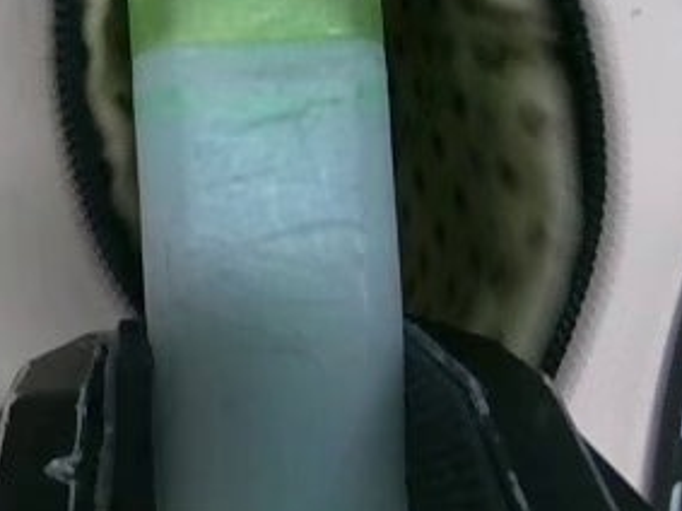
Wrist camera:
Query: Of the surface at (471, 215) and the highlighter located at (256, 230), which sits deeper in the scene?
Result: The surface at (471, 215)
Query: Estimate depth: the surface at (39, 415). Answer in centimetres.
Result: 7.2 cm
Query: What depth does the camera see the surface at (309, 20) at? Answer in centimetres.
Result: 8.9 cm
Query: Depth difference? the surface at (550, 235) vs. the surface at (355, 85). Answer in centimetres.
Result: 2.5 cm
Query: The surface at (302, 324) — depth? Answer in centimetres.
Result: 8.7 cm
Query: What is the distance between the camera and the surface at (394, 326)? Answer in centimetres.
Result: 9.0 cm
